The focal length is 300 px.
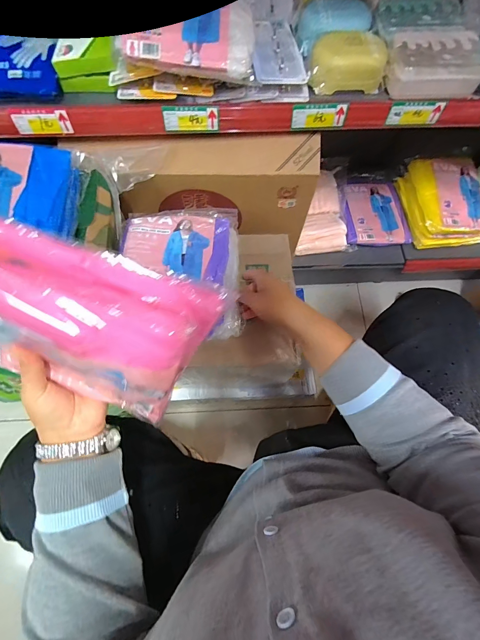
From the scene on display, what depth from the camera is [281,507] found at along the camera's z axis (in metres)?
0.32

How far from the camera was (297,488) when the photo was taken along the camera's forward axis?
0.33 m

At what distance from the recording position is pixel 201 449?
797 mm

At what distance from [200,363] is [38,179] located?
0.34 meters

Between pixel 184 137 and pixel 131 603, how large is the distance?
0.62 meters

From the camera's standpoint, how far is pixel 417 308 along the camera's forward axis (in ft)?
1.63

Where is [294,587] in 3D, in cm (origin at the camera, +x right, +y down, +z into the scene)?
(3.7, 18.4, 20.9)

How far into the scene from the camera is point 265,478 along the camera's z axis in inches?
14.44

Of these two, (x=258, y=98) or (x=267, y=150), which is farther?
(x=267, y=150)

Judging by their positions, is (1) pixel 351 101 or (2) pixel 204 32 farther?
(1) pixel 351 101

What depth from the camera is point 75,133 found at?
0.50 m

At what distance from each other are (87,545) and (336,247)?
2.532 feet

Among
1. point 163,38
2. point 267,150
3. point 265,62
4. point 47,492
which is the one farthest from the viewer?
point 267,150

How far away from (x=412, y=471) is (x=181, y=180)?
1.841ft

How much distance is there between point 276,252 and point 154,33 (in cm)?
34.4

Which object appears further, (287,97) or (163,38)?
(287,97)

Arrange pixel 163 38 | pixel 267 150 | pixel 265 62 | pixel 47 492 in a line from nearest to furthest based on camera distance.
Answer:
pixel 47 492
pixel 163 38
pixel 265 62
pixel 267 150

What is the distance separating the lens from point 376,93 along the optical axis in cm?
49.8

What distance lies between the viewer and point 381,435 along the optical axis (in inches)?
13.43

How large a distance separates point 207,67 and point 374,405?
48.3 centimetres

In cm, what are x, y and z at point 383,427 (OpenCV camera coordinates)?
(16.0, 12.0, 33.8)

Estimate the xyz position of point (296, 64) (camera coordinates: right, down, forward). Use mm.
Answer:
(89, -401, 476)

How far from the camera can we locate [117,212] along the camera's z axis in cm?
52.2
